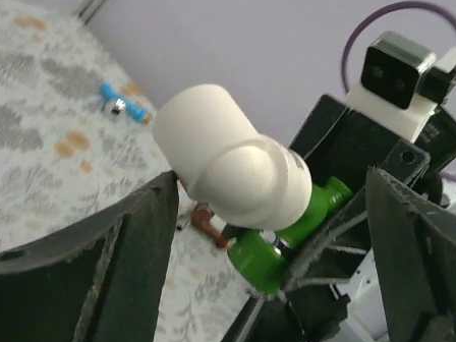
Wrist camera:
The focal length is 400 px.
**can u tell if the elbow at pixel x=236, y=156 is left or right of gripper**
Left

